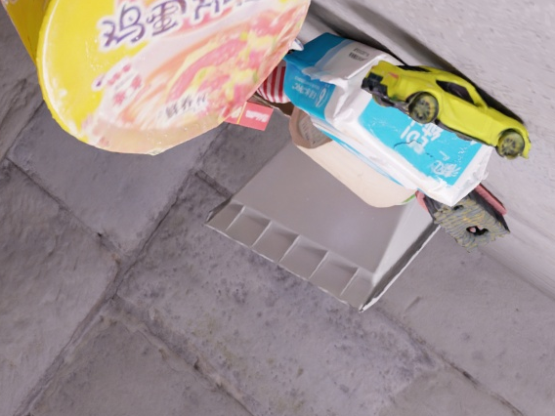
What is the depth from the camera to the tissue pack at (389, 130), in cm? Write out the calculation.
Edge pixels: (304, 45), (467, 194)
Real span across the view ~ 15.1 cm
Span in the image = sqrt((467 - 304)**2 + (194 - 45)**2) = 221 px
Focal length ~ 900 px
Distance = focal length * real span / span in the image = 900 * 15.1 / 221 = 61.5 cm
